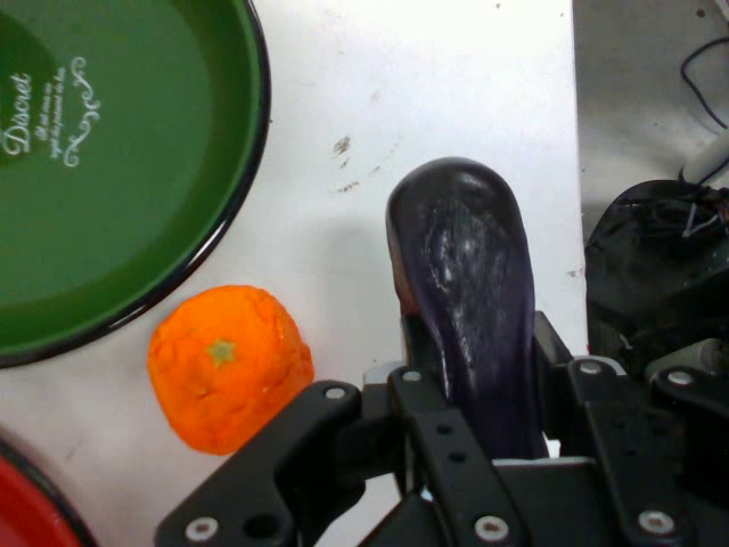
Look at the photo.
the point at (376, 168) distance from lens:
308 mm.
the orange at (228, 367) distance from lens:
237 mm.
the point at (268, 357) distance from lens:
239 mm.
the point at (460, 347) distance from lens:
175 mm.
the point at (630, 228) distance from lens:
746 mm.
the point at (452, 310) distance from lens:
178 mm.
